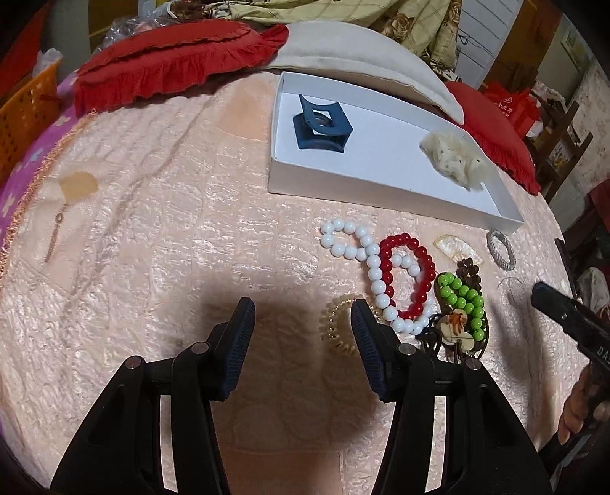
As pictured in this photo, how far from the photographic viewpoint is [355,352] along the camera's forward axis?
13.1 centimetres

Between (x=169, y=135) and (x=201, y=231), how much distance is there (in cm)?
13.4

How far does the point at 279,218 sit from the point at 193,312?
8.8 centimetres

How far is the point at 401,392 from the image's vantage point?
63 mm

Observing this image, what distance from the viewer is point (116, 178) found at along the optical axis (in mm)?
157

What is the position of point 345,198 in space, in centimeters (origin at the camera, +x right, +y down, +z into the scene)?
(3.5, -4.1, 18.4)

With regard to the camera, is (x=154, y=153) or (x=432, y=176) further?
(x=432, y=176)

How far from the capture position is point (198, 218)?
0.154 m

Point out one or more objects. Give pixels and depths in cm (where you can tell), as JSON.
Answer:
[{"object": "clear coil hair tie", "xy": [339, 324]}, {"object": "shallow white tray", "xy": [366, 198], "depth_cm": 18.4}, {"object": "red bead bracelet", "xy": [410, 278]}, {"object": "pink quilted bedspread", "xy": [160, 198], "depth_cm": 15.6}, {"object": "white bead bracelet", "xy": [375, 273]}, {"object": "green bead bracelet", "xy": [463, 301]}]

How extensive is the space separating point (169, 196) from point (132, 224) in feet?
0.122

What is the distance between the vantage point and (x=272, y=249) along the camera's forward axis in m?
0.154

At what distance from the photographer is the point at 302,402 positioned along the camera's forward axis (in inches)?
4.34

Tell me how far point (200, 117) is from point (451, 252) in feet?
0.939

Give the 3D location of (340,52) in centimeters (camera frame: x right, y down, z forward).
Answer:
(6.3, -32.3, 28.1)

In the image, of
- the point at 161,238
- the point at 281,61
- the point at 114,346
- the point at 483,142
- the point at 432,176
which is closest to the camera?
the point at 114,346

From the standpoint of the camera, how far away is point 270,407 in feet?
0.346

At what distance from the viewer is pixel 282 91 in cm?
27.5

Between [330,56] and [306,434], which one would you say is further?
[330,56]
